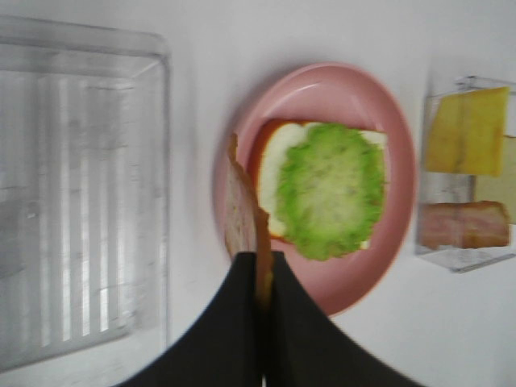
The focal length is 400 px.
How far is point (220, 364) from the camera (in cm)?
6.5
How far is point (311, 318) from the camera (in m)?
0.08
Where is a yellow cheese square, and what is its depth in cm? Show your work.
Location: (468, 125)
Opposite edges: (462, 172), (470, 92)
Size in the image = sqrt((470 - 462)^2 + (172 - 92)^2) = 80 px
Actual size: about 7.7 cm
Distance = focal length * actual size / size in the image = 400 * 7.7 / 80 = 38.5 cm
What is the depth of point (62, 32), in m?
0.24
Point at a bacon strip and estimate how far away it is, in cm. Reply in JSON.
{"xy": [477, 225], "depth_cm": 37.9}
